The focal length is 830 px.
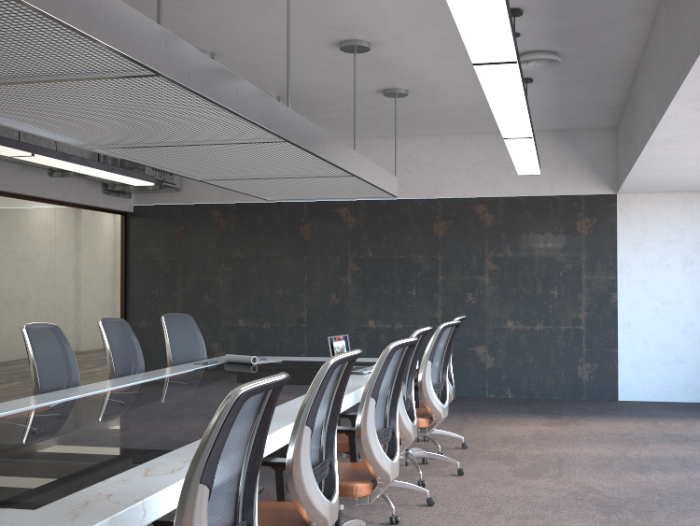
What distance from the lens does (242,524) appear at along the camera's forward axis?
101 inches

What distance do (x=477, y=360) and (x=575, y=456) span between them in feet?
12.1

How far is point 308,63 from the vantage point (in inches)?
284

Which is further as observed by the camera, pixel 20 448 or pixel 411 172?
pixel 411 172

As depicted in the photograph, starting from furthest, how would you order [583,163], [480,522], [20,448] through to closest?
[583,163] > [480,522] > [20,448]

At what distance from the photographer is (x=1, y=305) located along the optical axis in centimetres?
919

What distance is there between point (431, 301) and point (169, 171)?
196 inches

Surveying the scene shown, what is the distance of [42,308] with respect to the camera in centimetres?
989

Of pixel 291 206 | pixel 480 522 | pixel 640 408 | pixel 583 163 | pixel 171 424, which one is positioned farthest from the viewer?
pixel 291 206

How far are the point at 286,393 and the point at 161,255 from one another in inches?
266

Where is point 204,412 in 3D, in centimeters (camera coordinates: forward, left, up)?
(449, 78, -80)

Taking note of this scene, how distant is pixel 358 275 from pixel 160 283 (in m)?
2.82

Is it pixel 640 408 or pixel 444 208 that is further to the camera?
pixel 444 208

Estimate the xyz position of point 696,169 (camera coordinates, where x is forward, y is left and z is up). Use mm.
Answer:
(7878, -3370, 909)

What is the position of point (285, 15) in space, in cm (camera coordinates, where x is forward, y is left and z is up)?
(595, 46, 176)

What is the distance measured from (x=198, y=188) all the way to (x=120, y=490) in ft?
29.3

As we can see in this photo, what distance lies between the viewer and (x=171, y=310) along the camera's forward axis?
11.5m

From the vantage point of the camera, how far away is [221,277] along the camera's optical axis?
11.3 meters

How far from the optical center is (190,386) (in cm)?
566

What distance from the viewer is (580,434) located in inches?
304

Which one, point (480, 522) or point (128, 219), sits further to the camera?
point (128, 219)

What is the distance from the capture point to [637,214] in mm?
9982

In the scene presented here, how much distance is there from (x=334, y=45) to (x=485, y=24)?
359cm
